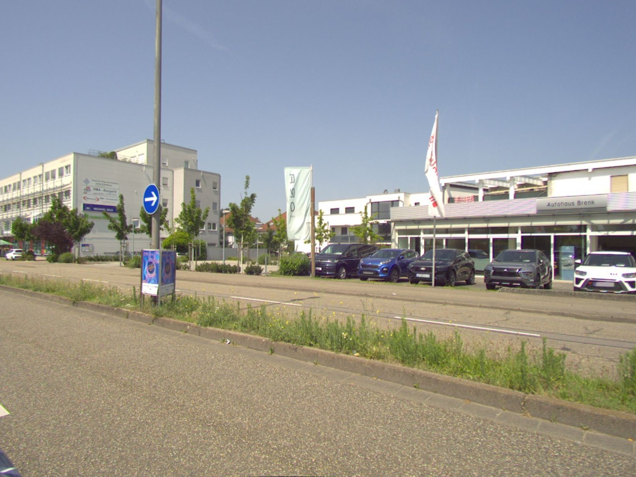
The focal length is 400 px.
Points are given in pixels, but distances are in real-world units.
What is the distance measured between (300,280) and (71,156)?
159 feet

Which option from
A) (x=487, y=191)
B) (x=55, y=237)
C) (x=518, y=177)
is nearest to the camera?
(x=518, y=177)

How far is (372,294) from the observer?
14.1m

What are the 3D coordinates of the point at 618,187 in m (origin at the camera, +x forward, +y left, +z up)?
(24.48, -17.52, 2.91)

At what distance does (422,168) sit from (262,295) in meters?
7.90

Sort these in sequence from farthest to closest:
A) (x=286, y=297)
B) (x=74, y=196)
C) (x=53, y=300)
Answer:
(x=74, y=196) → (x=286, y=297) → (x=53, y=300)

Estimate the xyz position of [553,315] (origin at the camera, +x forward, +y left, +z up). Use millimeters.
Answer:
(10291, -5817, -1843)

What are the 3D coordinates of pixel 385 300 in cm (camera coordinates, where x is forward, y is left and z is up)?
(1302, -217, -194)

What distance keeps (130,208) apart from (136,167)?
20.6ft

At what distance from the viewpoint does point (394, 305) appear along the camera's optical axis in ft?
38.3

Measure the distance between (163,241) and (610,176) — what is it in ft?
155

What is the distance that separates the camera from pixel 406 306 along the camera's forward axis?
11.5 m

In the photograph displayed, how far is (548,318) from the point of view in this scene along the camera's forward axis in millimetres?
9813

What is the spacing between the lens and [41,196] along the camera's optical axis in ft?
193

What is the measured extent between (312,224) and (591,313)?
1245cm

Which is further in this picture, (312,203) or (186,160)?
(186,160)

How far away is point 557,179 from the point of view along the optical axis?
26.3m

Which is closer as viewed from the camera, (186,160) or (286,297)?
(286,297)

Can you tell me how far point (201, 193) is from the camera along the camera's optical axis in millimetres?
64849

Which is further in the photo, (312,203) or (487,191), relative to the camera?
(487,191)

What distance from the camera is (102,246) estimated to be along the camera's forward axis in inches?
2149

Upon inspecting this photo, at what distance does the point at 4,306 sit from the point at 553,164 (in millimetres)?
28824

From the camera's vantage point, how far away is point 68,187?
52215 millimetres
